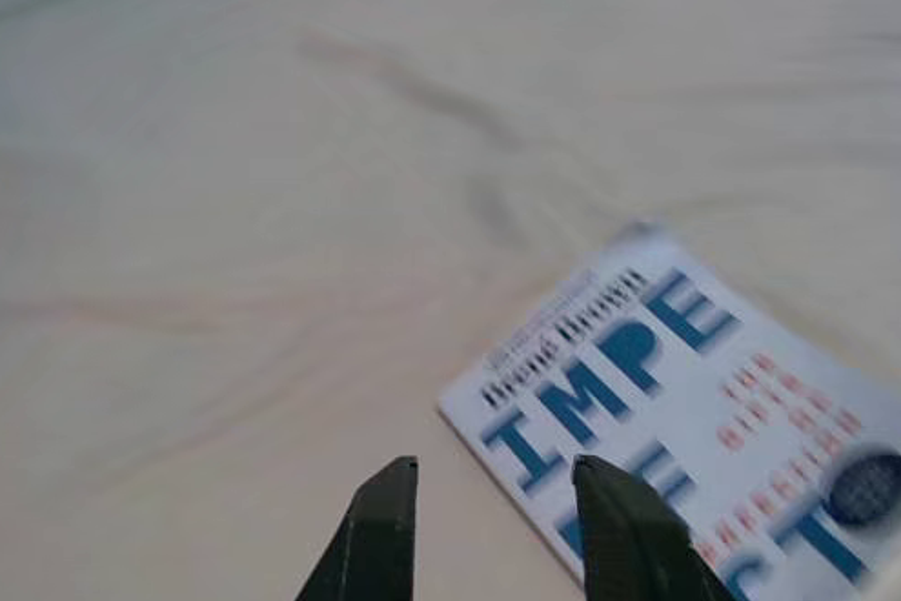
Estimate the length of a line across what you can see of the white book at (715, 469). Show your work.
Actual size ≈ 18.9 cm
Edge pixels: (515, 333), (870, 575)
Size in the image = √((870 − 515)² + (575 − 333)²) = 430 px
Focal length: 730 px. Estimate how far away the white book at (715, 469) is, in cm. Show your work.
Distance = focal length × actual size ÷ size in the image = 730 × 18.9 ÷ 430 = 32.1 cm
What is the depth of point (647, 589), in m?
0.078
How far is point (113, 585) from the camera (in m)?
0.375
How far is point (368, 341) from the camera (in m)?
0.421
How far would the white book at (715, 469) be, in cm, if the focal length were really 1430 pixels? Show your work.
Distance = focal length × actual size ÷ size in the image = 1430 × 18.9 ÷ 430 = 62.9 cm
